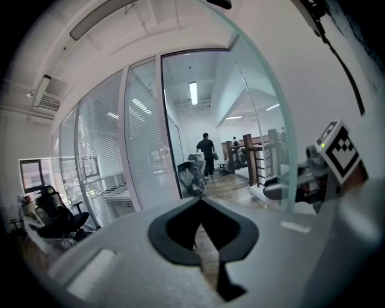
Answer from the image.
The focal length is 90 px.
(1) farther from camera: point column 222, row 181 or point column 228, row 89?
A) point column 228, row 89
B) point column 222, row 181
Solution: B)
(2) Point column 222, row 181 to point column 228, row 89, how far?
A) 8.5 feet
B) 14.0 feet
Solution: A)
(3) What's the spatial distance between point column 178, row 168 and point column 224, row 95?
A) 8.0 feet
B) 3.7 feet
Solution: A)
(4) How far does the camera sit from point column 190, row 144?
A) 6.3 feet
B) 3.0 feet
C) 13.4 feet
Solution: C)
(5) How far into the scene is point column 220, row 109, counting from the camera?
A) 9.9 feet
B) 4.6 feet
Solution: A)
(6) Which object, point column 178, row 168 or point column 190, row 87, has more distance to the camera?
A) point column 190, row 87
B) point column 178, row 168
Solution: A)
